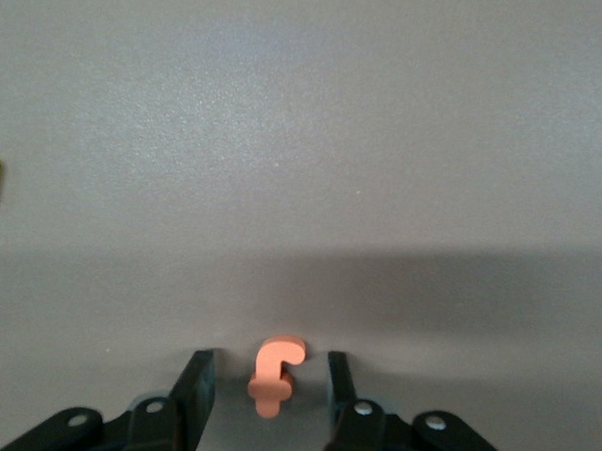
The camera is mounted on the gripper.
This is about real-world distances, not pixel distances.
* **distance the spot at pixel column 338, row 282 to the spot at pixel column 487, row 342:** 6.1 cm.
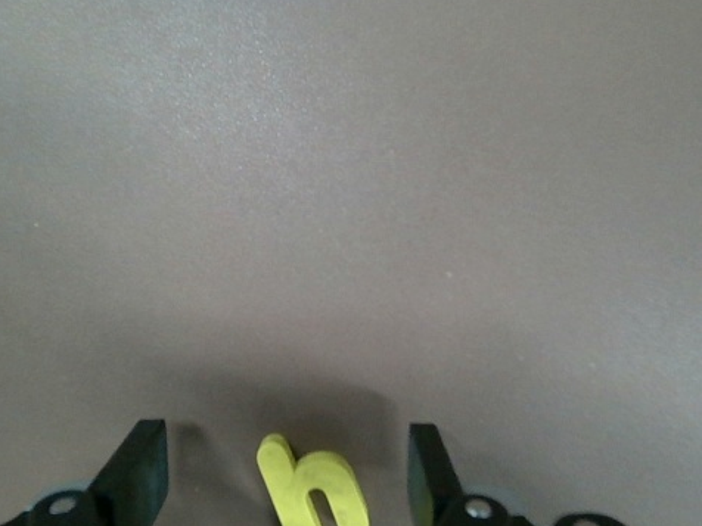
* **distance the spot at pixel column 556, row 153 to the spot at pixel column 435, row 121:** 3.7 cm.
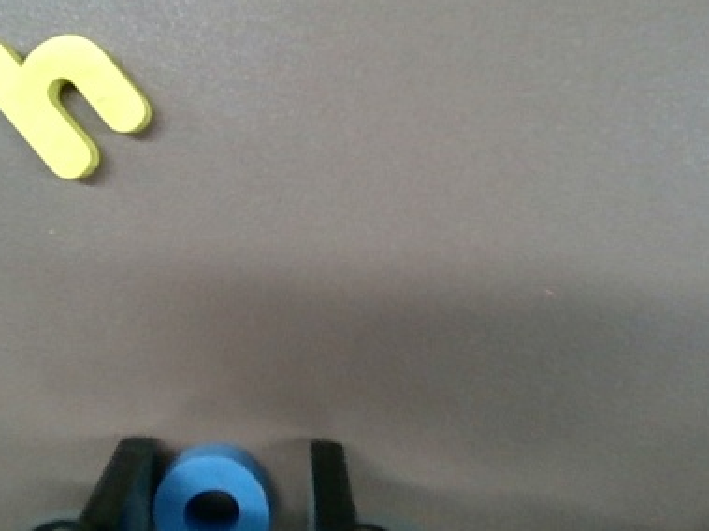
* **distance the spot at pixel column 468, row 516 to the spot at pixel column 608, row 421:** 3.7 cm.
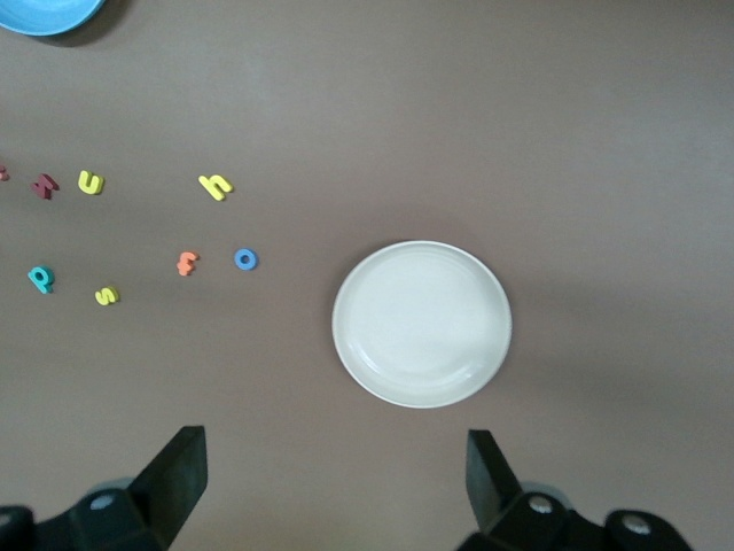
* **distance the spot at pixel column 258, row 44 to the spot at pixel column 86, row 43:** 20.1 cm.
